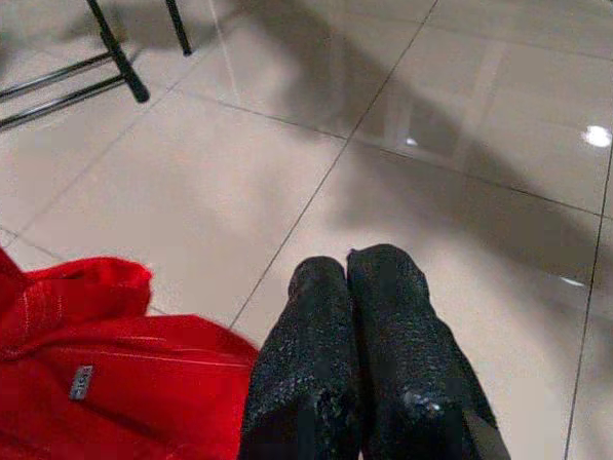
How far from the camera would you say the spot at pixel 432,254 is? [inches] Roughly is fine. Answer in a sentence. The camera is 32 inches from the spot at pixel 432,254.
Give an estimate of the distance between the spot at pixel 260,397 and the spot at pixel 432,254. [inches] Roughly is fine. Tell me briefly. roughly 31 inches
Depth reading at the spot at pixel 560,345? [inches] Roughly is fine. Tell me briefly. Somewhere near 27 inches.
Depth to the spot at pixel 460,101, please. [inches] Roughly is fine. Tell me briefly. Somewhere near 39 inches.
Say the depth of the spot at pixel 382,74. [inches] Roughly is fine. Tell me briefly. Close to 42 inches.
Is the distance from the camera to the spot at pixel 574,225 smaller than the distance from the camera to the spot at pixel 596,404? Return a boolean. False
